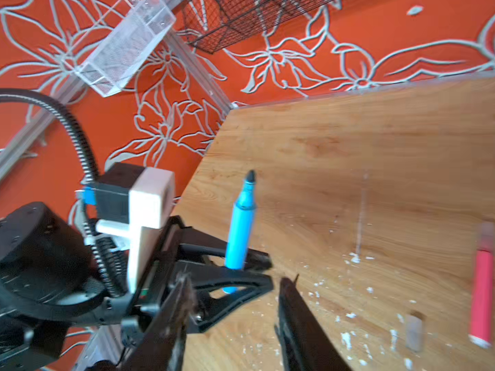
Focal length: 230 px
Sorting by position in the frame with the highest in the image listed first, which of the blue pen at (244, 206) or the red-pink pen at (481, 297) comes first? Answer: the blue pen
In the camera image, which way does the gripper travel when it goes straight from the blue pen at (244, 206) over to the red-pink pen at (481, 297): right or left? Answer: right
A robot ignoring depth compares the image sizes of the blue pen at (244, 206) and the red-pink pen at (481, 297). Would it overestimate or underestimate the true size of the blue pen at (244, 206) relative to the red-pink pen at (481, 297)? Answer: overestimate
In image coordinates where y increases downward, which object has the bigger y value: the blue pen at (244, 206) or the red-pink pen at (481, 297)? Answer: the red-pink pen
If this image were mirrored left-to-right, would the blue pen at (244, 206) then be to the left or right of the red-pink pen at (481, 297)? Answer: right
